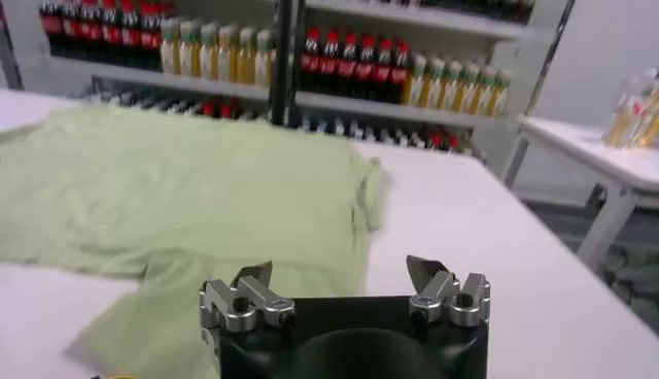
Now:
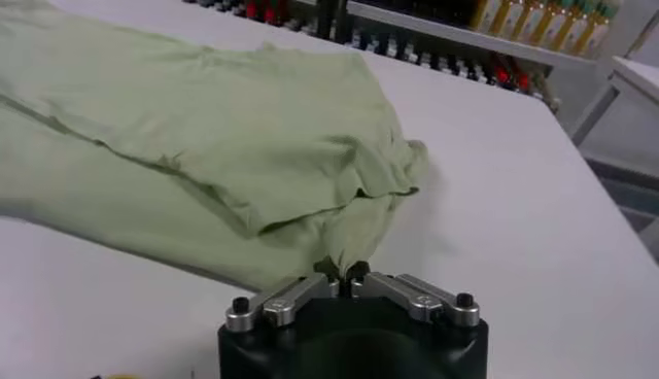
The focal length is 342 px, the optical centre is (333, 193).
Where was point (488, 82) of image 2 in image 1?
[426, 146]
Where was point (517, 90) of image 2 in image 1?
[451, 149]
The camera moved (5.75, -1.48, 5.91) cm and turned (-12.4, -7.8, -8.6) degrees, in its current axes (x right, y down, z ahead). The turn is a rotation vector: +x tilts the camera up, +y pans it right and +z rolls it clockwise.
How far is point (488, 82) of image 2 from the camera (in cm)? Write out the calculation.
In image 1: (426, 146)
Lens distortion: small
With the camera's turn undone = (426, 146) rotated by (12.4, 7.8, 8.6) degrees = (497, 83)
Shift in x = 497 − 488 = 9 px, too small to triangulate
Depth by eye ≈ 126.6 cm
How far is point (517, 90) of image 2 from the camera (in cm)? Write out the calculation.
In image 1: (451, 149)
Lens distortion: small
With the camera's turn undone = (451, 149) rotated by (12.4, 7.8, 8.6) degrees = (525, 90)
Shift in x = 525 − 517 = 8 px, too small to triangulate
Depth by eye ≈ 125.2 cm
